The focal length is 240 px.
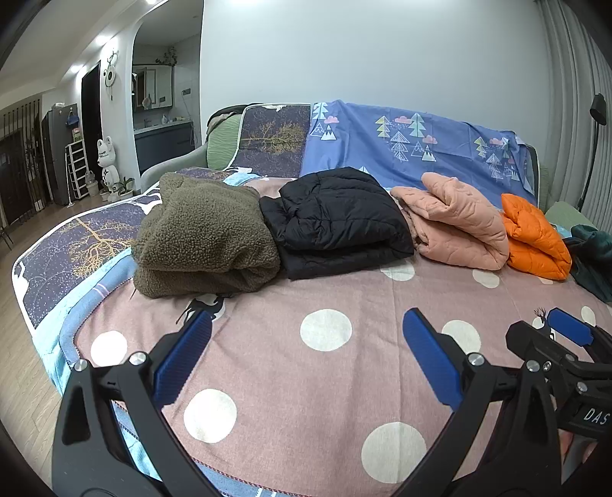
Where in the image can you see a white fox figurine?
(105, 163)

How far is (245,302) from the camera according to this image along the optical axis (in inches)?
14.61

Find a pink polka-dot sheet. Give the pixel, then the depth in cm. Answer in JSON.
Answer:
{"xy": [268, 367], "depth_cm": 25.5}

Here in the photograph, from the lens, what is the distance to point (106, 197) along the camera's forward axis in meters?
2.241

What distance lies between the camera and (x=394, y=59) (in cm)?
105.3

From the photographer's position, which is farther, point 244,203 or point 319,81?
point 319,81

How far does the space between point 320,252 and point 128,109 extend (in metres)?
3.092

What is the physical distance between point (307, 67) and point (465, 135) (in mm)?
1082

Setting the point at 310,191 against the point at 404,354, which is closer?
the point at 404,354

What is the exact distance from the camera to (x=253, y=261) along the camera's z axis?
0.355 m

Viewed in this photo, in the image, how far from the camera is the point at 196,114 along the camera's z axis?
2.955 m

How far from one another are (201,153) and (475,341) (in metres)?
1.735

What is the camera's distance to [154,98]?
2704 millimetres

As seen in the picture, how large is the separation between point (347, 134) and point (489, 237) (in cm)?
104.6

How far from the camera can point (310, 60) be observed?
3.946 feet

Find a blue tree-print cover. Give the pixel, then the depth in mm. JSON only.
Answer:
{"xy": [402, 142], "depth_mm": 1142}

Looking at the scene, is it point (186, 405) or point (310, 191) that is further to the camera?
point (310, 191)

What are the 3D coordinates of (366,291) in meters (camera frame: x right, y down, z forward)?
(0.097, 0.077, 0.367)

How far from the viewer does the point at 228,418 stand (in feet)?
0.634

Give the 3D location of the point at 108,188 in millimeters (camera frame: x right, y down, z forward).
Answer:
(-2590, -717, 2194)
